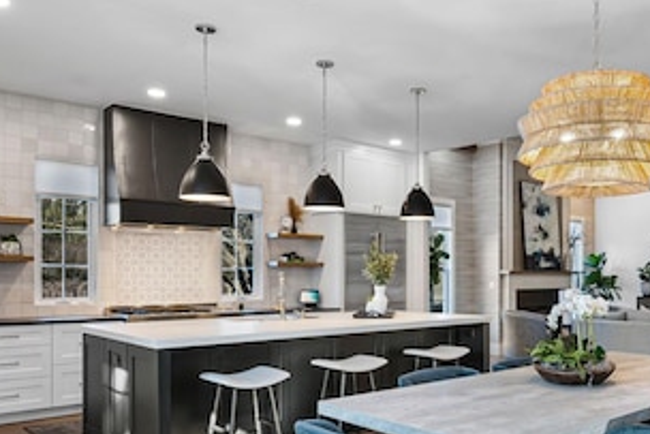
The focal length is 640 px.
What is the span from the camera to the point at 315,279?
24.9 ft

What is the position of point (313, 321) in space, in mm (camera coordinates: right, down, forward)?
(-65, 772, 4738)

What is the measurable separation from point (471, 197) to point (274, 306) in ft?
13.8

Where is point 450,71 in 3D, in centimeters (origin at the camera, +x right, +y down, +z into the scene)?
(97, -110, 493)

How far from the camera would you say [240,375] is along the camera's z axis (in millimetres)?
3903

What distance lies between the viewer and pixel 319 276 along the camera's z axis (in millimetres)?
7561

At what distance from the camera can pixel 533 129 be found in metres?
2.86

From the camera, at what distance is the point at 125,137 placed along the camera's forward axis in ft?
20.5

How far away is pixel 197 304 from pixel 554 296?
609 centimetres

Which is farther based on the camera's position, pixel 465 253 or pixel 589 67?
pixel 465 253

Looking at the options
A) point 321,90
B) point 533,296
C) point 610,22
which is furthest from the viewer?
point 533,296

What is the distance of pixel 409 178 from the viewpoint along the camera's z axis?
797 cm

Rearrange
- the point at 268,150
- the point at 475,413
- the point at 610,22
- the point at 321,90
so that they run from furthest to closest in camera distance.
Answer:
1. the point at 268,150
2. the point at 321,90
3. the point at 610,22
4. the point at 475,413

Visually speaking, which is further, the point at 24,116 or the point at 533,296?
the point at 533,296

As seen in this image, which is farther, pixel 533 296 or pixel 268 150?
pixel 533 296

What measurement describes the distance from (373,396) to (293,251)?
5.02 meters

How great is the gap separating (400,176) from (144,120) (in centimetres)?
300

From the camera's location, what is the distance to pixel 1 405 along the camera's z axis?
5452 millimetres

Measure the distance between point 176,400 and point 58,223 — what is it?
119 inches

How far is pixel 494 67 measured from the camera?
15.6ft

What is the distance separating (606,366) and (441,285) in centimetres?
723

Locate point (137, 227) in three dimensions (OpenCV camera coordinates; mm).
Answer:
(-1690, 129, 6453)

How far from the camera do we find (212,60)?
4.99 metres
